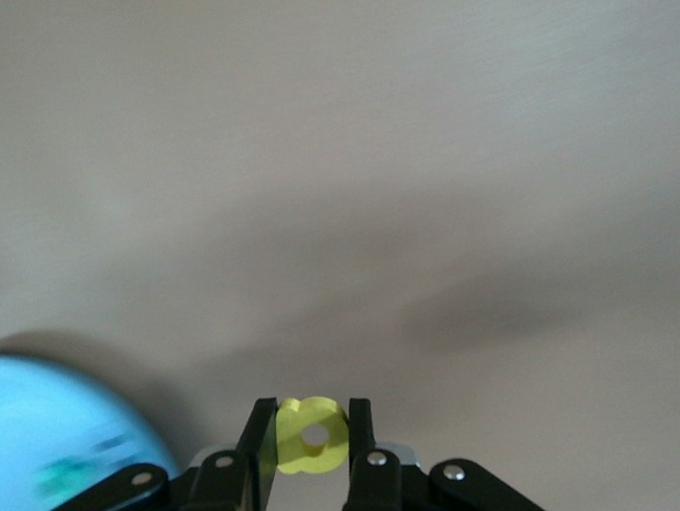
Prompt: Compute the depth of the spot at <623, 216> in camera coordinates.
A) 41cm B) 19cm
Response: B) 19cm

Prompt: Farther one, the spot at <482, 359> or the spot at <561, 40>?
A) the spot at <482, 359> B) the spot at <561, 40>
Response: A) the spot at <482, 359>

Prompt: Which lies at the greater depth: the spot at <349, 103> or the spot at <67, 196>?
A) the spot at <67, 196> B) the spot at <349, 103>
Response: A) the spot at <67, 196>

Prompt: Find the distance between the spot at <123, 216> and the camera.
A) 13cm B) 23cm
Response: B) 23cm

